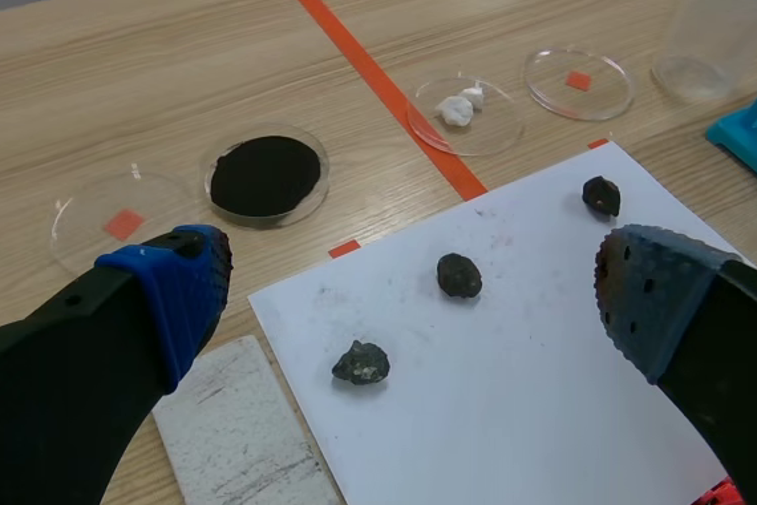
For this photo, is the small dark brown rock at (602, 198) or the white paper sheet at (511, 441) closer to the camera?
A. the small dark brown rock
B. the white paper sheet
B

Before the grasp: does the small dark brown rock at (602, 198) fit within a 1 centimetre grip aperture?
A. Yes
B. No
B

